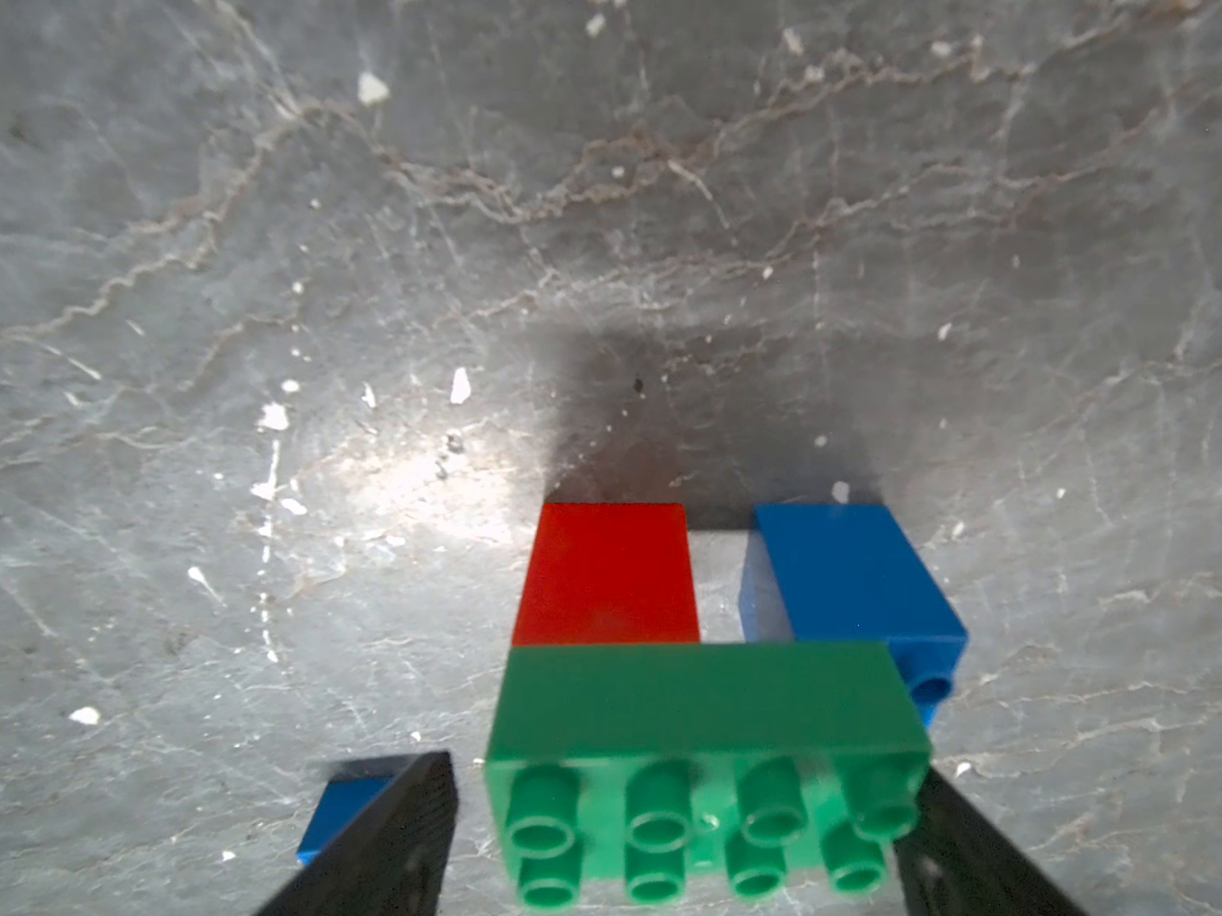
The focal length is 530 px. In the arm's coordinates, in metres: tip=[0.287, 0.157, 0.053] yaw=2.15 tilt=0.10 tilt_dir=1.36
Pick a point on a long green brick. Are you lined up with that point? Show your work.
Long green brick: at (710, 742)
Where the gripper would land: (684, 780)
Offset right in the image ≈ 0.003 m
Offset up in the image ≈ 0.024 m
Image right, in the arm's axes = (cos(yaw), sin(yaw)) = (cos(2.15), sin(2.15)) = (-0.547, 0.837)
Image up, in the arm's axes = (-sin(yaw), cos(yaw)) = (-0.837, -0.547)
Move = offset right × image right + offset up × image up = 0.003 × (-0.547, 0.837) + 0.024 × (-0.837, -0.547) = (-0.022, -0.011) m
Target = tip + move = (0.287, 0.157) + (-0.022, -0.011) = (0.265, 0.146) m
Length of the move = √((-0.022)² + (-0.011)²) = 0.025 m
Lined up (within 0.02 m)? 0.025 ≥ 0.02, so no
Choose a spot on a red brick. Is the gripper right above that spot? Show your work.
Red brick: at (606, 576)
Where the gripper would land: (684, 780)
Offset right in the image ≈ -0.014 m
Offset up in the image ≈ 0.023 m
Image right, in the arm's axes = (cos(yaw), sin(yaw)) = (cos(2.15), sin(2.15)) = (-0.547, 0.837)
Image up, in the arm's axes = (-sin(yaw), cos(yaw)) = (-0.837, -0.547)
Move = offset right × image right + offset up × image up = -0.014 × (-0.547, 0.837) + 0.023 × (-0.837, -0.547) = (-0.012, -0.024) m
Target = tip + move = (0.287, 0.157) + (-0.012, -0.024) = (0.275, 0.133) m
Length of the move = √((-0.012)² + (-0.024)²) = 0.027 m
Lined up (within 0.02 m)? 0.027 ≥ 0.02, so no
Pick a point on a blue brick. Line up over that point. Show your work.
Blue brick: at (854, 576)
Where the gripper would land: (684, 780)
Offset right in the image ≈ 0.035 m
Offset up in the image ≈ 0.022 m
Image right, in the arm's axes = (cos(yaw), sin(yaw)) = (cos(2.15), sin(2.15)) = (-0.547, 0.837)
Image up, in the arm's axes = (-sin(yaw), cos(yaw)) = (-0.837, -0.547)
Move = offset right × image right + offset up × image up = 0.035 × (-0.547, 0.837) + 0.022 × (-0.837, -0.547) = (-0.038, 0.017) m
Target = tip + move = (0.287, 0.157) + (-0.038, 0.017) = (0.249, 0.174) m
Length of the move = √((-0.038)² + 0.017²) = 0.042 m
Lined up before moving (within 0.02 m)? 0.042 ≥ 0.02, so no
